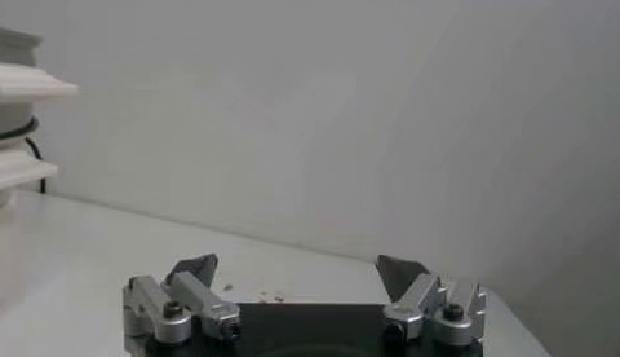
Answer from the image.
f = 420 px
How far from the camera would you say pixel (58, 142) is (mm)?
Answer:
580 mm or so.
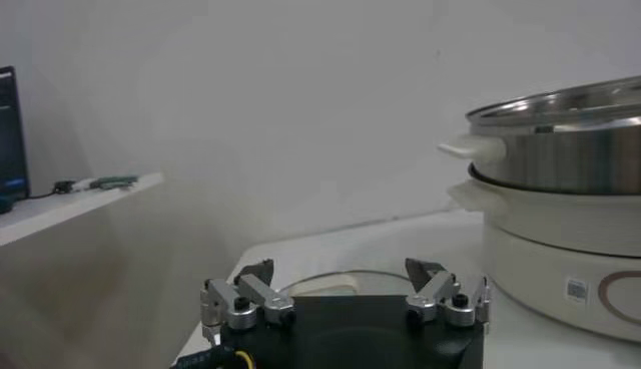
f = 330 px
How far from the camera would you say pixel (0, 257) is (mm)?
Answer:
794 mm or so.
